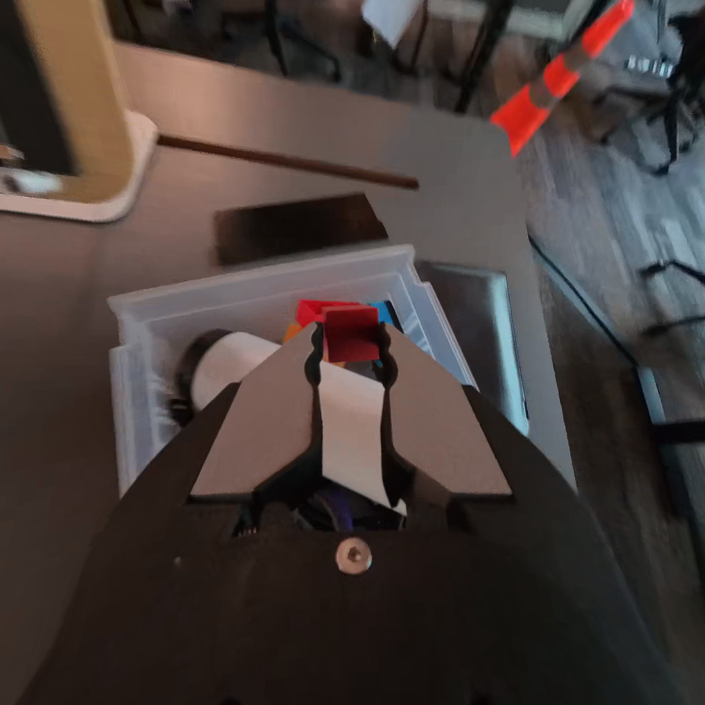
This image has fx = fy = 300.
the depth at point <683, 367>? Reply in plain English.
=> 131.1cm from the camera.
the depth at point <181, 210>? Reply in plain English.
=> 33.3cm from the camera.
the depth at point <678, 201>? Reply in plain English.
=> 173.4cm from the camera.
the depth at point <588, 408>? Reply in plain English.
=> 116.4cm from the camera.
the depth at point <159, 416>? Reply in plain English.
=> 19.4cm from the camera.
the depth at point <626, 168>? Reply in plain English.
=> 176.0cm from the camera.
